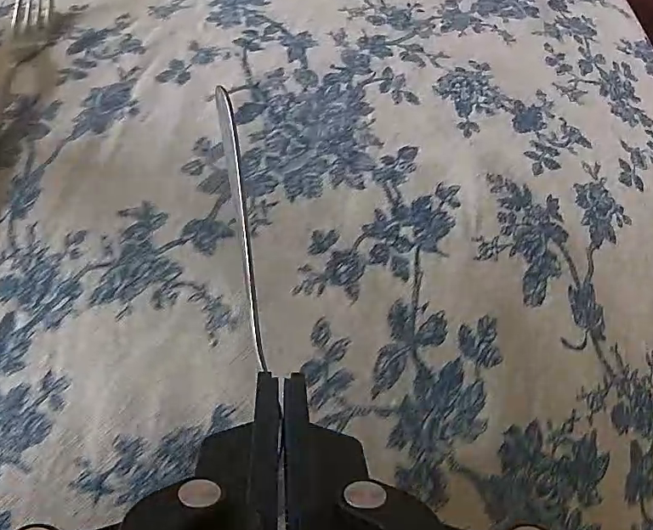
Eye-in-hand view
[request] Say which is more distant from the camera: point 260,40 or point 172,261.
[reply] point 260,40
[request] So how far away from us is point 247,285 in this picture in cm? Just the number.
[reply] 17.6
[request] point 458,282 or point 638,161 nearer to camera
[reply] point 458,282
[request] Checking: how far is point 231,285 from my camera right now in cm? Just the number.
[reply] 17.5
